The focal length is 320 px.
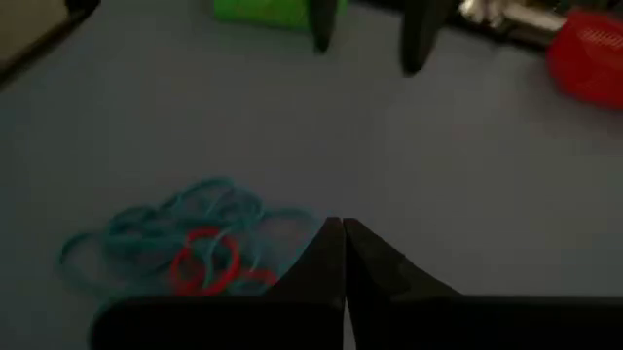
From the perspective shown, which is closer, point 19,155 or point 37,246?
point 37,246

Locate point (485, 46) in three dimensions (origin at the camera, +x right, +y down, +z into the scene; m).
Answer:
(0.233, -0.178, 0.427)

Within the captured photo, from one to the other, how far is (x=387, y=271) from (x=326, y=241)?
20 millimetres

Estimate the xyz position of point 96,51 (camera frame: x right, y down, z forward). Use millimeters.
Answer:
(-175, -101, 253)

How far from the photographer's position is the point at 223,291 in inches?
6.37

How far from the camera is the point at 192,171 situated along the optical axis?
0.20 m

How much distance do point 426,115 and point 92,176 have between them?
0.27 meters

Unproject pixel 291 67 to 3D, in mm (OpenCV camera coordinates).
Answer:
(-21, -103, 298)

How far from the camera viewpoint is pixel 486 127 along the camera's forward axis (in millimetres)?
309

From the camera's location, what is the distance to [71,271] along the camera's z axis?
0.497 feet

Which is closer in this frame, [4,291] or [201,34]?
[4,291]

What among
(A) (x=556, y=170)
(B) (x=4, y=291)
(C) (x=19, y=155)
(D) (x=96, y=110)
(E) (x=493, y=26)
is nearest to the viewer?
(B) (x=4, y=291)

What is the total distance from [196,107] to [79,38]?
122mm

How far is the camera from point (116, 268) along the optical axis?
0.16m

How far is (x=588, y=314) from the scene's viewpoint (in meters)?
0.04

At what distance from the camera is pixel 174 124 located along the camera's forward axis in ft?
0.73

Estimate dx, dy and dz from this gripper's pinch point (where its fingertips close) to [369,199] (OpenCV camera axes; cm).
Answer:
(2.8, -0.3, 11.2)

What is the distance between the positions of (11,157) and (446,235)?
27.2 cm

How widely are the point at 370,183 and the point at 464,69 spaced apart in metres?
0.24

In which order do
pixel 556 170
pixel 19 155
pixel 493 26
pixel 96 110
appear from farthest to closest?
pixel 493 26 > pixel 556 170 > pixel 96 110 > pixel 19 155

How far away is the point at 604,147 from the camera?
337mm

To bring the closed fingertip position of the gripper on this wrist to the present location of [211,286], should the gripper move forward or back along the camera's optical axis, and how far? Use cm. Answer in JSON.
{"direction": "forward", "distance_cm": 5.1}

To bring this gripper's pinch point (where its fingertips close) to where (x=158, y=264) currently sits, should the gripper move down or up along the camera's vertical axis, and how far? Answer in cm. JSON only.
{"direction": "down", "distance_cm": 2.7}

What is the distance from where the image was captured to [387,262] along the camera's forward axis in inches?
2.85

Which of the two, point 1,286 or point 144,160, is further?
point 144,160

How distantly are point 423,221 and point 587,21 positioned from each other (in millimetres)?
429

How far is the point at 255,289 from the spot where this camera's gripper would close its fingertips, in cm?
8.1
